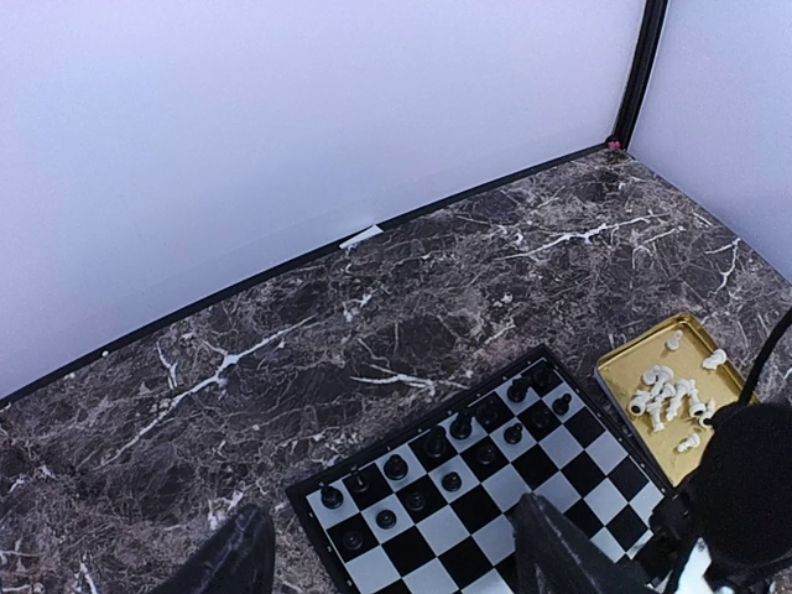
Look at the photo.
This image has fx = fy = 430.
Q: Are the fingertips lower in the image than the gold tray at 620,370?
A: yes
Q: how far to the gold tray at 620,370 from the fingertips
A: 38.7 cm
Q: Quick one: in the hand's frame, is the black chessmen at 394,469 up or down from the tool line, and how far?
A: down by 16.9 cm
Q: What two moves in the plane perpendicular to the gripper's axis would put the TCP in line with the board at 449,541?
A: right by 4.6 cm; down by 20.1 cm
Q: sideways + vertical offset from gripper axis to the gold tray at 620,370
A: right by 24.1 cm; down by 14.1 cm
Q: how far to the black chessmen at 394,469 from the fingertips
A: 24.4 cm
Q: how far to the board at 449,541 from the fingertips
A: 24.2 cm
